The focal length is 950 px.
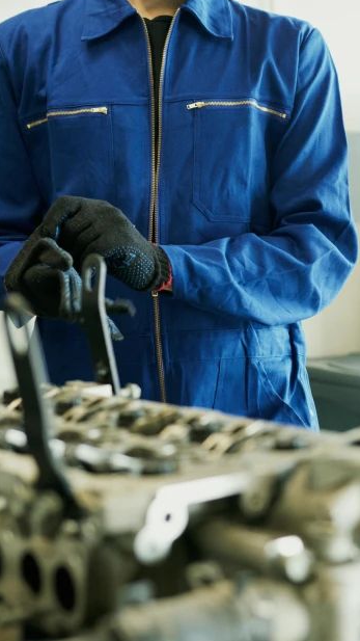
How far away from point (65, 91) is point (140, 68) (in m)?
0.13

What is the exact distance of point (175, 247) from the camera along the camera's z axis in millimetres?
1371

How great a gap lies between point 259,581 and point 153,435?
0.21 metres

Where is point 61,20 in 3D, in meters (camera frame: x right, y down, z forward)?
(-0.21, -0.53, 1.66)

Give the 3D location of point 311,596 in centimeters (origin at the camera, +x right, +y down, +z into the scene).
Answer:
(8, 16, 55)

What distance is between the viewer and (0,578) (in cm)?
66

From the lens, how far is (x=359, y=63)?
325 centimetres

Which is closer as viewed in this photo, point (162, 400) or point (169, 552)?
point (169, 552)

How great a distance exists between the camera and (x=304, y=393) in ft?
5.29

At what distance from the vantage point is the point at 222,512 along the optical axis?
24.8 inches

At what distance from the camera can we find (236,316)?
145 centimetres

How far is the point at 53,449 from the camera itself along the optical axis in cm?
60

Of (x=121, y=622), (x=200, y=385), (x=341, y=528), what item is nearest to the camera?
(x=121, y=622)

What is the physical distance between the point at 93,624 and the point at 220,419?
0.22m

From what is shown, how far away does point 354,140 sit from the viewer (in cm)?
326

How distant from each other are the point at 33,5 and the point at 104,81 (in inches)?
50.1

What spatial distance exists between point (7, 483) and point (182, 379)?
0.88 m

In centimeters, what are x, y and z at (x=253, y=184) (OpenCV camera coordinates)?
(12, -22, 156)

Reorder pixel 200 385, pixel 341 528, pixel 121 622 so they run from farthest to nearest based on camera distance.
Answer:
1. pixel 200 385
2. pixel 341 528
3. pixel 121 622

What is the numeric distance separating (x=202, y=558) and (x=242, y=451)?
8 cm

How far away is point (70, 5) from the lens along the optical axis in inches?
66.1

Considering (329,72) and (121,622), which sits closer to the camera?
(121,622)

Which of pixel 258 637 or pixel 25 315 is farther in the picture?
pixel 25 315
